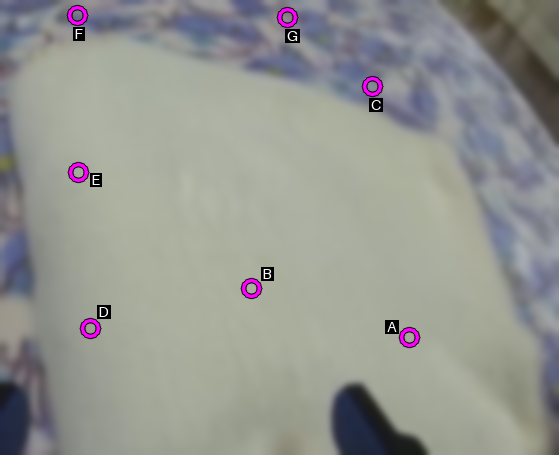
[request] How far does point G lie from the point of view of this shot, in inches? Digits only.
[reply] 17.6
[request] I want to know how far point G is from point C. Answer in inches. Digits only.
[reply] 4.7
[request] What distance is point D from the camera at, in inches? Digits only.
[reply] 5.6
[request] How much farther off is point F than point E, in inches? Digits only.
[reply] 6.6
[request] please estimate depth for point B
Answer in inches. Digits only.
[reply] 6.7
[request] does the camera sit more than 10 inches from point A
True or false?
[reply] False.
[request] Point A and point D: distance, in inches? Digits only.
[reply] 5.6
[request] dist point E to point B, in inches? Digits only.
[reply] 3.5
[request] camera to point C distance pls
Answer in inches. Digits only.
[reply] 16.9
